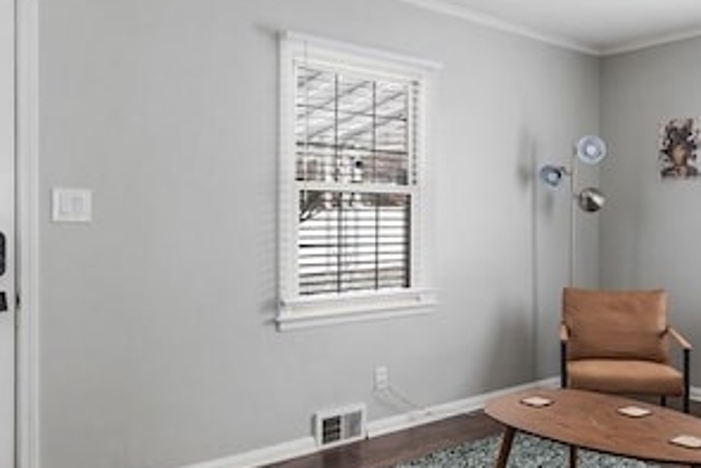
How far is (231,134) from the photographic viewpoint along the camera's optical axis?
12.1ft

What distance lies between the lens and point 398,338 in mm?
4287

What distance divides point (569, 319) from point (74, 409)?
2.71m

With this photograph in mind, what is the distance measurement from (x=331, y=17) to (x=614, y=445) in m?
2.59

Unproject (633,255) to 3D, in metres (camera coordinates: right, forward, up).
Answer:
(1.98, 5.05, -0.15)

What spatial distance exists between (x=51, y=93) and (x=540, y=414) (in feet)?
7.63

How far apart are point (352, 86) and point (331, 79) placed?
0.14 m

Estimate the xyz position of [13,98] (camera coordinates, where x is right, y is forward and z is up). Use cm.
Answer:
(-129, 320, 53)

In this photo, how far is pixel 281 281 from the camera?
384 centimetres

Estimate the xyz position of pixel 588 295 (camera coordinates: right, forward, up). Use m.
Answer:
(1.46, 4.48, -0.38)

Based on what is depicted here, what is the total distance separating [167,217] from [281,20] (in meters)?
1.13

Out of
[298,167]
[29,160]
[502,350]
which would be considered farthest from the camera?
[502,350]

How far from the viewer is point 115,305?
3393mm

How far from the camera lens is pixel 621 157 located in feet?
16.9

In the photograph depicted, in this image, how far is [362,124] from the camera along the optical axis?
4.19 m

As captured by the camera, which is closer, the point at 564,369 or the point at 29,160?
the point at 29,160

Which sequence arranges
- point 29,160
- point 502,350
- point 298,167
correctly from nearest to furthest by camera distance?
point 29,160 < point 298,167 < point 502,350

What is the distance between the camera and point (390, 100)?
14.2 feet

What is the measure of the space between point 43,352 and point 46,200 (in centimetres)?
61

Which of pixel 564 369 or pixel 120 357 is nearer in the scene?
pixel 120 357

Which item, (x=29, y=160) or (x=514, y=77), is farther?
(x=514, y=77)

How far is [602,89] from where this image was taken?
5318 millimetres

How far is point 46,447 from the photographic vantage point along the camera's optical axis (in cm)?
326
